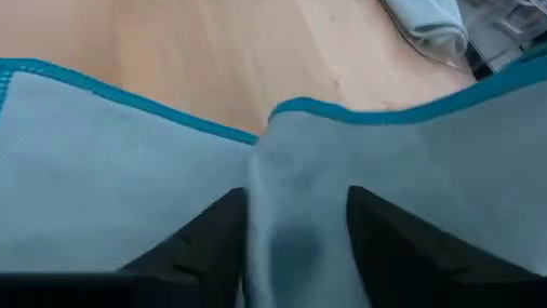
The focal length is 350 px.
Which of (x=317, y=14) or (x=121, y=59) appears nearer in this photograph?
(x=121, y=59)

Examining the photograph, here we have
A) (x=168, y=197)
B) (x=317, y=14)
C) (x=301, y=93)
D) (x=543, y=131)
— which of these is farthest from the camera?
(x=317, y=14)

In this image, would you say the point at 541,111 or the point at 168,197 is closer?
the point at 541,111

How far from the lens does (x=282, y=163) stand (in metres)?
0.143

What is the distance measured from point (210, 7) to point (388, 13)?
0.868ft

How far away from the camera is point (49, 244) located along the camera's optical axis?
9.3cm

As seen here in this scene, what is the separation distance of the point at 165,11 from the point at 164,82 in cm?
5.1

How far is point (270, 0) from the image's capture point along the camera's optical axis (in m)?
0.254

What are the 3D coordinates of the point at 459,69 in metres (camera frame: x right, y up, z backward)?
(0.237, 0.108, -0.449)

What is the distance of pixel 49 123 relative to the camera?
110 mm

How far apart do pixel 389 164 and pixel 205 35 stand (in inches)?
4.67

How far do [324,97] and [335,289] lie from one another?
0.456 ft

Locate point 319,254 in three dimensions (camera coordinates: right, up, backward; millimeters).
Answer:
(15, -33, -117)

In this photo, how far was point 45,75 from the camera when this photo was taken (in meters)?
0.118

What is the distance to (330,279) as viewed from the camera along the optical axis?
0.366 feet

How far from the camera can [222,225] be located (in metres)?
0.077

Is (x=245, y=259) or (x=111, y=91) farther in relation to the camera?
(x=111, y=91)

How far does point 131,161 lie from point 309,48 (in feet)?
0.555

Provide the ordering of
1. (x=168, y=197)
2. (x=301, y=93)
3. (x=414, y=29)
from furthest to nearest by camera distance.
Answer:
(x=414, y=29) > (x=301, y=93) > (x=168, y=197)

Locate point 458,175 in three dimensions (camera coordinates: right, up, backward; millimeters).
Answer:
(59, -7, -114)

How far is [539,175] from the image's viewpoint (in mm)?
100

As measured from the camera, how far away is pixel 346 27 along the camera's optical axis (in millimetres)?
313

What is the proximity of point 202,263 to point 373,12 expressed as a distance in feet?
1.257
